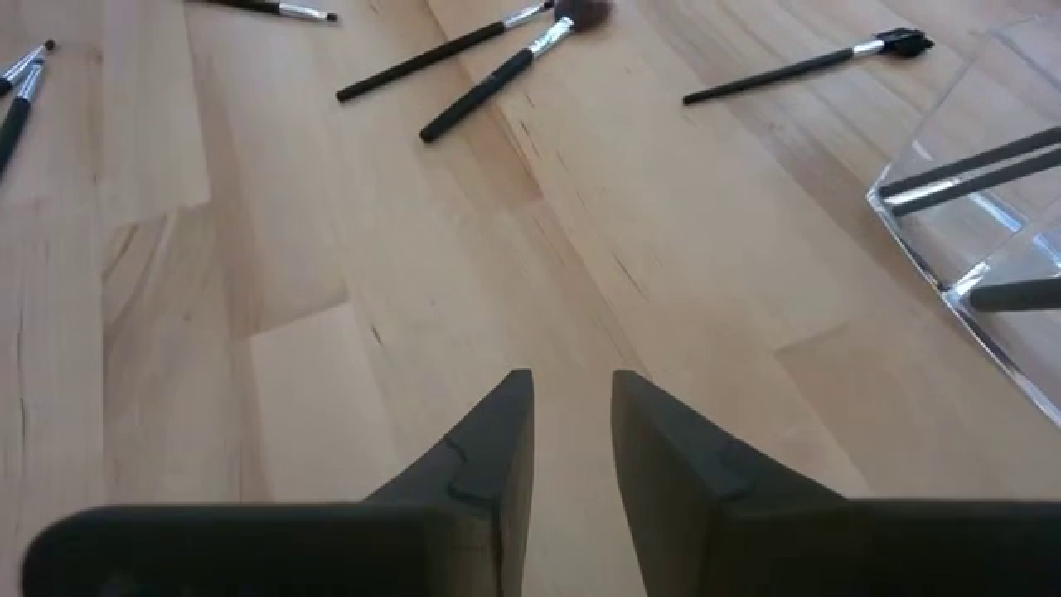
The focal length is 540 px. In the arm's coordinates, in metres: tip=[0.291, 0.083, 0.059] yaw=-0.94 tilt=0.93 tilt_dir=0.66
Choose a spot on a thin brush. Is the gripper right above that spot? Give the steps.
Thin brush: at (901, 42)
Spot straight below the gripper: (565, 488)
Gap right in the image ≈ 0.194 m
Gap up in the image ≈ 0.237 m
Image right, in the arm's axes = (cos(yaw), sin(yaw)) = (cos(-0.94), sin(-0.94)) = (0.590, -0.808)
Image up, in the arm's axes = (-sin(yaw), cos(yaw)) = (0.808, 0.590)
Move = gap right · image right + gap up · image up = 0.194 · (0.590, -0.808) + 0.237 · (0.808, 0.590) = (0.306, -0.017) m
Target = tip + move = (0.291, 0.083) + (0.306, -0.017) = (0.597, 0.066) m
Distance to move = √(0.306² + (-0.017)²) = 0.306 m
Lined up (within 0.02 m)? 0.306 ≥ 0.02, so no
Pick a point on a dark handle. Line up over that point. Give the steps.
Dark handle: at (514, 67)
Spot straight below the gripper: (565, 488)
Gap right in the image ≈ -0.020 m
Gap up in the image ≈ 0.215 m
Image right, in the arm's axes = (cos(yaw), sin(yaw)) = (cos(-0.94), sin(-0.94)) = (0.590, -0.808)
Image up, in the arm's axes = (-sin(yaw), cos(yaw)) = (0.808, 0.590)
Move = gap right · image right + gap up · image up = -0.020 · (0.590, -0.808) + 0.215 · (0.808, 0.590) = (0.162, 0.143) m
Target = tip + move = (0.291, 0.083) + (0.162, 0.143) = (0.453, 0.226) m
Distance to move = √(0.162² + 0.143²) = 0.216 m
Lined up to begin with (within 0.02 m)? 0.216 ≥ 0.02, so no
